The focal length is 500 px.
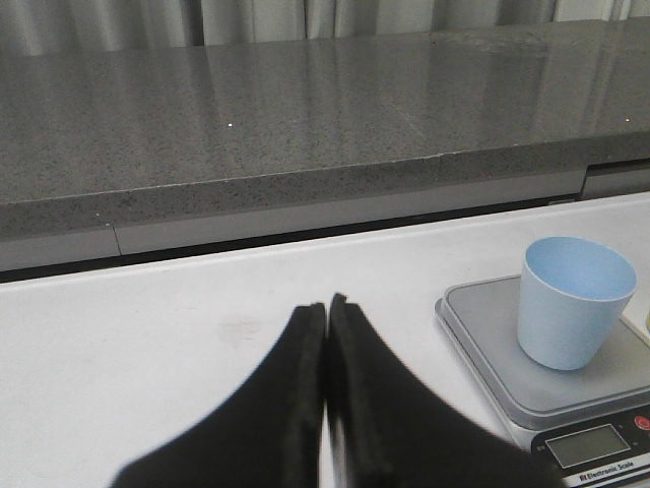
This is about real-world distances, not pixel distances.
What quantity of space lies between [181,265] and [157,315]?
0.080 metres

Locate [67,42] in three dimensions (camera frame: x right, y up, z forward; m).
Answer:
(-0.527, 0.366, 1.026)

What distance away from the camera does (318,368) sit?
95mm

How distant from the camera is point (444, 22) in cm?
117.7

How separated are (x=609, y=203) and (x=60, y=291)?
67.6 cm

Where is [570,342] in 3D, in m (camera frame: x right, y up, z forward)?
(0.176, -0.087, 0.363)

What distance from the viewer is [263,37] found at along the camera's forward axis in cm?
108.0

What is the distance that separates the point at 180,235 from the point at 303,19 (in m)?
0.687

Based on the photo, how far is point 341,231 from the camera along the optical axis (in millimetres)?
619

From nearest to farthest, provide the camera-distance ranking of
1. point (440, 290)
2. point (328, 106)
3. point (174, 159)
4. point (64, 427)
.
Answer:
1. point (64, 427)
2. point (440, 290)
3. point (174, 159)
4. point (328, 106)

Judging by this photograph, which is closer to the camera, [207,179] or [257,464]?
[257,464]

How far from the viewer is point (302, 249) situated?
0.588 m

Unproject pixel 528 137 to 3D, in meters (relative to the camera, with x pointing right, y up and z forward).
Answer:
(0.248, 0.102, 0.612)

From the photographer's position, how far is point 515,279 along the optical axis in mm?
477

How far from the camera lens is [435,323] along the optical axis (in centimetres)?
48.2

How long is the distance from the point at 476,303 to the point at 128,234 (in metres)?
0.373

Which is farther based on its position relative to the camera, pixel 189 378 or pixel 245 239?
pixel 245 239

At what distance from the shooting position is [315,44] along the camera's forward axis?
3.448 ft

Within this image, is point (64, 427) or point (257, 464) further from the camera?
point (64, 427)

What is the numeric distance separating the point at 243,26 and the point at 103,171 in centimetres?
63.4

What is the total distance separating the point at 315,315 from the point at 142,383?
1.204ft

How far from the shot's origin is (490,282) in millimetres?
475

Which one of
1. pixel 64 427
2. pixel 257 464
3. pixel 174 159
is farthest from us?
pixel 174 159
